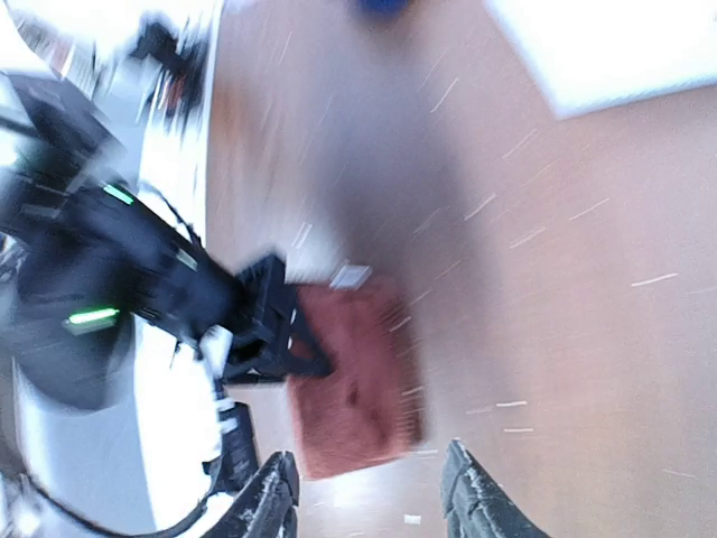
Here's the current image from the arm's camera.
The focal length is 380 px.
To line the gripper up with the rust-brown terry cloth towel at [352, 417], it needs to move 1 cm to the left.
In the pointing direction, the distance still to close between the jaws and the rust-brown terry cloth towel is 15 cm.
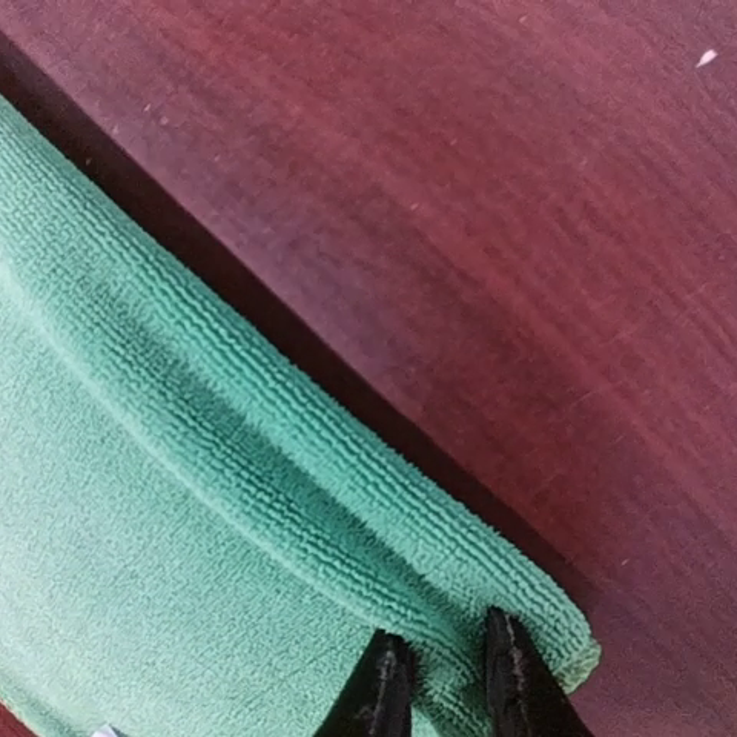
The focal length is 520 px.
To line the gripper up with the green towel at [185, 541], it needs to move 5 cm to the left.
